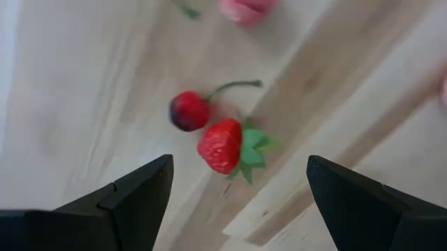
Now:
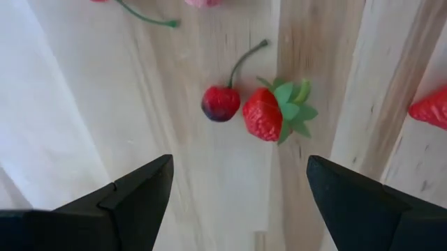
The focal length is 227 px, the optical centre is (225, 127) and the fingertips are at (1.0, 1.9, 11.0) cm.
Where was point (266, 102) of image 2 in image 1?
[233, 136]
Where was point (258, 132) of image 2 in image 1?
[211, 158]
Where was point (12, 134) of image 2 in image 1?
out of view
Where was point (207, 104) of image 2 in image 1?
[177, 107]
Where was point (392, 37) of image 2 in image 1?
[342, 138]
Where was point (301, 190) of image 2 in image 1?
[207, 221]
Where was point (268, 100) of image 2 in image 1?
[235, 135]
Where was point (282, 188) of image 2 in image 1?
[192, 212]
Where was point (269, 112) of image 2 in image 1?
[230, 146]
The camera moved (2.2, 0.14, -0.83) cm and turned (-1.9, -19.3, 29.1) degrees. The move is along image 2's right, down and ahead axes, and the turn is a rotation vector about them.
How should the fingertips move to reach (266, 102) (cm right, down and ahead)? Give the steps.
In image 1: (233, 136)
Lens distortion: small
Corrected for the turn = (233, 136) rotated by (1.9, 19.3, -29.1) degrees = (312, 104)
Shift in x = 312 - 266 = 46 px
Pixels from centre = 312 - 225 = 87 px
Depth = (focal length * move right - pixels from centre * move ahead) / shift = (227 * 2.2 - 87 * (-0.83)) / 46 = (499.4 - (-72.21)) / 46 = 571.61 / 46 = 12.4 cm
Right of the camera = (x - centre x) * depth / focal length = (266 - 225) * 12.4 / 227 = 2.2 cm
Down from the camera = (y - centre y) * depth / focal length = (102 - 127) * 12.4 / 227 = -1.4 cm
From the fingertips = (right, down, depth) - fingertips = (2.2, -1.4, 12.4) - (1.0, 1.9, 11.0) = (1.2, -3.3, 1.4) cm
Between the fingers? no
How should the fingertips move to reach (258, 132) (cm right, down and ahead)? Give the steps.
In image 1: (211, 158)
Lens distortion: small
Corrected for the turn = (211, 158) rotated by (1.9, 19.3, -29.1) degrees = (302, 135)
Shift in x = 302 - 258 = 44 px
Pixels from centre = 302 - 225 = 77 px
Depth = (focal length * move right - pixels from centre * move ahead) / shift = (227 * 2.2 - 77 * (-0.83)) / 44 = (499.4 - (-63.91)) / 44 = 563.31 / 44 = 12.8 cm
Right of the camera = (x - centre x) * depth / focal length = (258 - 225) * 12.8 / 227 = 1.9 cm
Down from the camera = (y - centre y) * depth / focal length = (132 - 127) * 12.8 / 227 = 0.3 cm
From the fingertips = (right, down, depth) - fingertips = (1.9, 0.3, 12.8) - (1.0, 1.9, 11.0) = (0.9, -1.6, 1.8) cm
Between the fingers? no
